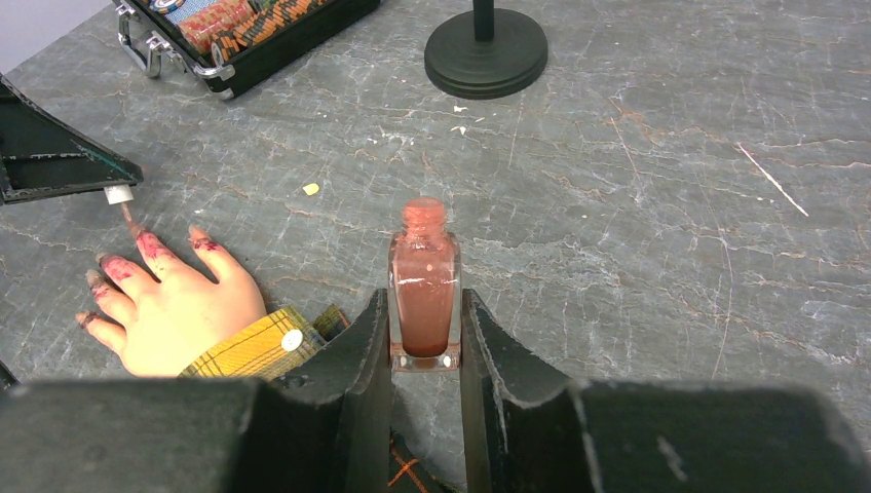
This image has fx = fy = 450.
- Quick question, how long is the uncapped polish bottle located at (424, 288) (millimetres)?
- 49mm.
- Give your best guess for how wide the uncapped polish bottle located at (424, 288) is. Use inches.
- 0.8in.
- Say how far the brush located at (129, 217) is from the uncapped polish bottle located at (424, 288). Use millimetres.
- 335mm.
